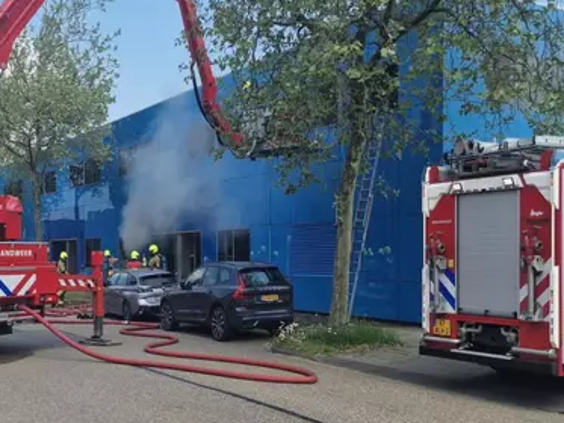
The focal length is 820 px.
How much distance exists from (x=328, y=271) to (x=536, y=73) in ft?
26.1

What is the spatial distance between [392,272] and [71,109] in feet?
47.2

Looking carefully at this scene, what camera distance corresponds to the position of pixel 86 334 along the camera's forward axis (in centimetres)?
1696

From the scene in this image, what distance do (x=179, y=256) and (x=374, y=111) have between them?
14201 mm

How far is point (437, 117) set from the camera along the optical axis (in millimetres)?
16106

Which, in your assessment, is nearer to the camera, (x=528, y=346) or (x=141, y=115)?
(x=528, y=346)

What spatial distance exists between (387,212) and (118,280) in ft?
23.5

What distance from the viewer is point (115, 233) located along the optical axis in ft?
101

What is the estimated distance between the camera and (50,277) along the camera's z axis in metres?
13.4

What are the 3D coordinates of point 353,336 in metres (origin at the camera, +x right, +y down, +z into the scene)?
(1.19, 2.12, 14.09)

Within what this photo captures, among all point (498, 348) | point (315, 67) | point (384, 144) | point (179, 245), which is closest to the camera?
point (498, 348)

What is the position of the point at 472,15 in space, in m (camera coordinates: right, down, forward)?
(3.02, -3.13, 13.81)

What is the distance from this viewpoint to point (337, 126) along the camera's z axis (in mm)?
14955

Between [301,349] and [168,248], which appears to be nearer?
[301,349]

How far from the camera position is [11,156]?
30009 mm

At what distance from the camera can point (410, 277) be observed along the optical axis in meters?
18.2

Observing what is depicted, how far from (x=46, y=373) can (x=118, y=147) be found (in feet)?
66.5

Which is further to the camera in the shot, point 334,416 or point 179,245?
point 179,245

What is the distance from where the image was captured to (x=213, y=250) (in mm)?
25266

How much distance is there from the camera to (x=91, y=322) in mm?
19557

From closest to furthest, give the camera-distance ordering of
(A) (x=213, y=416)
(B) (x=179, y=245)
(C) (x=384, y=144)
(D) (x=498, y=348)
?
(A) (x=213, y=416), (D) (x=498, y=348), (C) (x=384, y=144), (B) (x=179, y=245)

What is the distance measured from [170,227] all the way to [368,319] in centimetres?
1024

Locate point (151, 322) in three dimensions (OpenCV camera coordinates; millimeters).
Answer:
(-3286, 2814, 20478)
